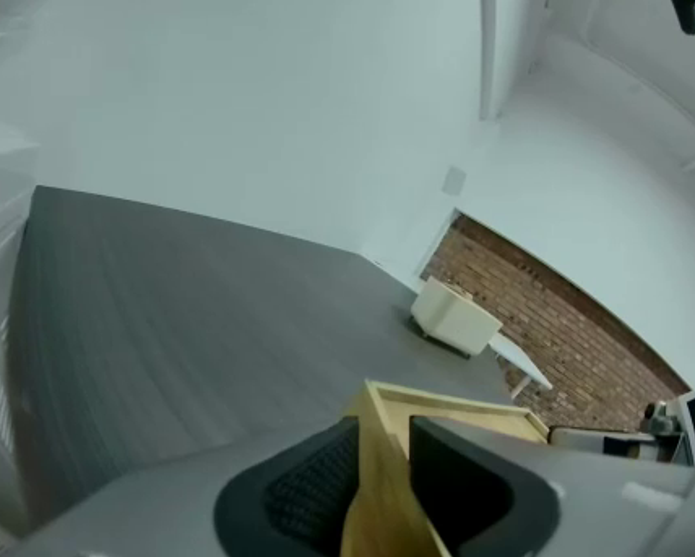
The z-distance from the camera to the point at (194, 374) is 0.6 ft.
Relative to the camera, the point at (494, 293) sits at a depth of 5.7 ft.
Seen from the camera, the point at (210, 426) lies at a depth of 0.4 ft.
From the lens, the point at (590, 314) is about 4.5 ft away.
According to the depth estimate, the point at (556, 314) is 5.0 ft from the camera.
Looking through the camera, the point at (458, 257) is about 6.2 ft away.
